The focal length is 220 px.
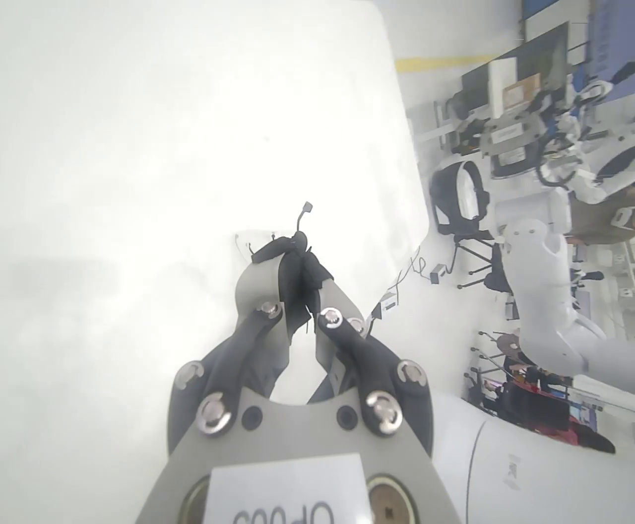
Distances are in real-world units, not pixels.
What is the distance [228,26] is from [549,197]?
0.53 meters

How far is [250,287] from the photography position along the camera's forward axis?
4.00 inches

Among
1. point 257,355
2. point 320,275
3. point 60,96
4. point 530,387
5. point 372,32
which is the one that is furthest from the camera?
point 530,387

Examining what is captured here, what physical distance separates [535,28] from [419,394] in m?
7.11

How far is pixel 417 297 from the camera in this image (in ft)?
7.20

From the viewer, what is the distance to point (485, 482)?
27.7 cm

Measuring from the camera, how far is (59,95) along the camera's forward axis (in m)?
0.20

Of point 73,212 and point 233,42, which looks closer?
point 73,212

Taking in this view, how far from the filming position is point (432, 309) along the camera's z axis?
2.41m

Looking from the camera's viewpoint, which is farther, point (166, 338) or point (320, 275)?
point (166, 338)

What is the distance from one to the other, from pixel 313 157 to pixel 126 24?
10.57 inches

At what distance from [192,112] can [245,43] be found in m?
0.14

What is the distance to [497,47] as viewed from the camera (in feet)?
11.86

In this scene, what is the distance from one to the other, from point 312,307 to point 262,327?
3.3cm

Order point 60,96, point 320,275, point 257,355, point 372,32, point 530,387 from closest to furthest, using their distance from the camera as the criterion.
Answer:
1. point 257,355
2. point 320,275
3. point 60,96
4. point 372,32
5. point 530,387

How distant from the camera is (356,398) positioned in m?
0.07

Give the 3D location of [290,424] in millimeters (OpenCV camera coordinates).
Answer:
(-4, 45, 61)

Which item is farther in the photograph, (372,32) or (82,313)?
(372,32)

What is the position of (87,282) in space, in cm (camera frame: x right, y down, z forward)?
(-21.0, 2.1, 21.3)

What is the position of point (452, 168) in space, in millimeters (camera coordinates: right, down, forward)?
(1428, -885, 2145)

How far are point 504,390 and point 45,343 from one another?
4175 millimetres

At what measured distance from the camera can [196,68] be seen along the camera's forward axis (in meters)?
0.27

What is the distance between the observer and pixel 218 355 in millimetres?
79
